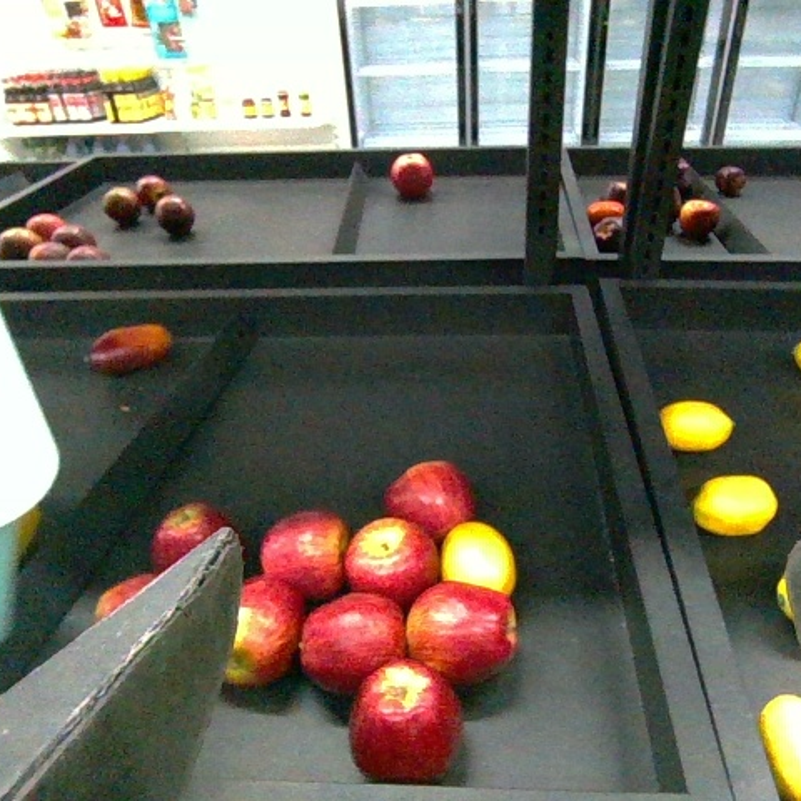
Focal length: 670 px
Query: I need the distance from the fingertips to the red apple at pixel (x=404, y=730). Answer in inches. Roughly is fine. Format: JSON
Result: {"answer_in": 15}
